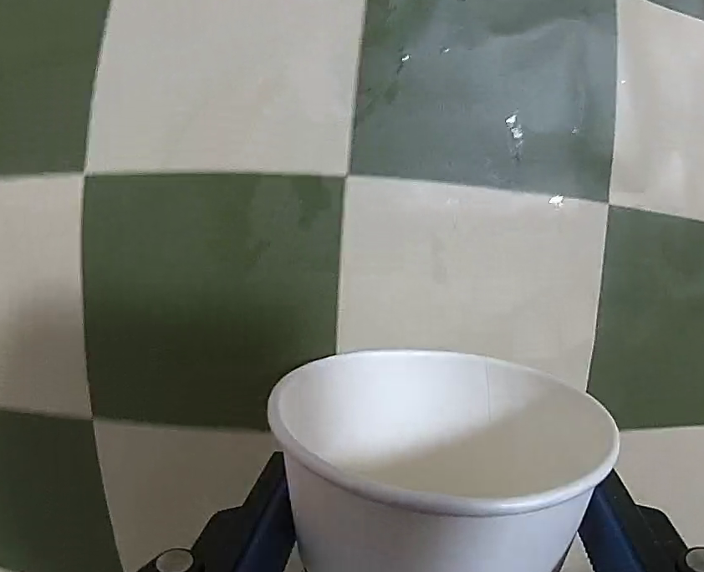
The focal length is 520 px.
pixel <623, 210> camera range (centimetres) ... 13.9
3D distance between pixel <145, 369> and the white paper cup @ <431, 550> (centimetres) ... 10.3
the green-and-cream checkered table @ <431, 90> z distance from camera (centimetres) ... 13.4
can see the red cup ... no
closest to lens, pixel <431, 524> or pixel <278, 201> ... pixel <431, 524>
